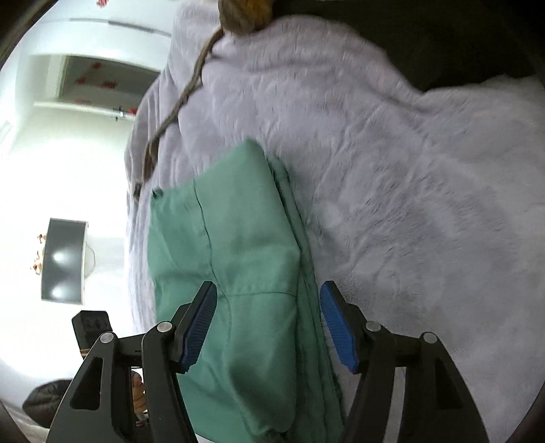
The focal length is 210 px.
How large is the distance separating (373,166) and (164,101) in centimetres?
71.4

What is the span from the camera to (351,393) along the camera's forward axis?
10.1 cm

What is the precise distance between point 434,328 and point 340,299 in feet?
0.19

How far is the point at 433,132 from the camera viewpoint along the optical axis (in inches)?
3.16

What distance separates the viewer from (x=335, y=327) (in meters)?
0.08

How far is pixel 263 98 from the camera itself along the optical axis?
20.2 cm

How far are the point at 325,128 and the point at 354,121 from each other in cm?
2.4

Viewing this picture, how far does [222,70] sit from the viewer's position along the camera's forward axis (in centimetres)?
28.8

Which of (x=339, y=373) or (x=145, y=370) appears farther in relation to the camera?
(x=339, y=373)

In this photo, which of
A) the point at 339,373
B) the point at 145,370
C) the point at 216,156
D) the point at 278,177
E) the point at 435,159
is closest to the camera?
the point at 145,370

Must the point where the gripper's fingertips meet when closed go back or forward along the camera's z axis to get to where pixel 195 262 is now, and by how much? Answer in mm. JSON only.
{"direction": "forward", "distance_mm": 69}

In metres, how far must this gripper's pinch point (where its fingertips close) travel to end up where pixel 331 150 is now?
0.10

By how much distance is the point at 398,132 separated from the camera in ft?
0.32

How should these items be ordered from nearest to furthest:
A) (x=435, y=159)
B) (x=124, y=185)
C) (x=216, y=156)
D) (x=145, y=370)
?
(x=145, y=370) < (x=435, y=159) < (x=216, y=156) < (x=124, y=185)

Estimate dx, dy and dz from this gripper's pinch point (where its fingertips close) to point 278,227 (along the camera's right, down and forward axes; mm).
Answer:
(7, -40, 11)

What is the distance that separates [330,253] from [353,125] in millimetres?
88

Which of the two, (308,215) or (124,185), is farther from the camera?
(124,185)

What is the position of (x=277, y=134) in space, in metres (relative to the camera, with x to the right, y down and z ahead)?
(0.010, -0.089, 0.174)

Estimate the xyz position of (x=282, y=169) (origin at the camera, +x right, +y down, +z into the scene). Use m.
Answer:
(0.012, -0.051, 0.162)

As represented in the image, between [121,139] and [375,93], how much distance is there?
246.9 cm

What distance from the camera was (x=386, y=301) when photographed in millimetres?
98

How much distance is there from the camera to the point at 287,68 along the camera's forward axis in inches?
6.99

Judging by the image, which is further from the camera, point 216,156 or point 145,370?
point 216,156

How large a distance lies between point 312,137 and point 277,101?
0.08m

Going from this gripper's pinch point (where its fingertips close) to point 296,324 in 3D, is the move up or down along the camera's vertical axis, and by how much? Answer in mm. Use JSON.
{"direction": "down", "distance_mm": 23}

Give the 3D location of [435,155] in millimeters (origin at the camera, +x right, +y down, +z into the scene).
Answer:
(93, -43, 81)

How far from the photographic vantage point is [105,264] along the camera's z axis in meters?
1.38
